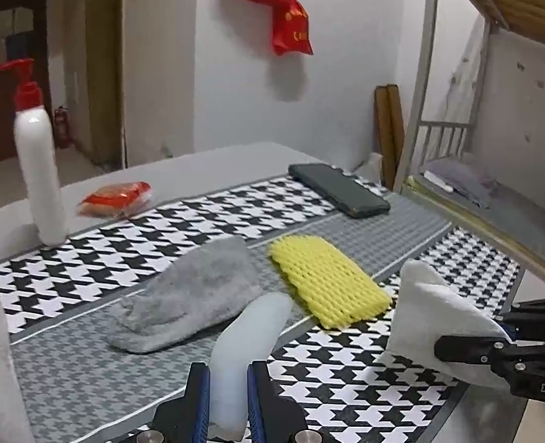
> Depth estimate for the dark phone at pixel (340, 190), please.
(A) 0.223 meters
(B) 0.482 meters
B
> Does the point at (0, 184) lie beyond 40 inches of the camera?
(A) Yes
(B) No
A
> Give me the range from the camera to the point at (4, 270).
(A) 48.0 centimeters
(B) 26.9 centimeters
B
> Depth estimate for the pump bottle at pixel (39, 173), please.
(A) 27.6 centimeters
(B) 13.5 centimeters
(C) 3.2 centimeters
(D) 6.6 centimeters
A
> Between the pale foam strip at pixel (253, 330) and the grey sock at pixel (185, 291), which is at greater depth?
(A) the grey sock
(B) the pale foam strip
A
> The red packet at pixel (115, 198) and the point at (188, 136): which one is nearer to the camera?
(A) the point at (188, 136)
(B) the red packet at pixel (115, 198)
B
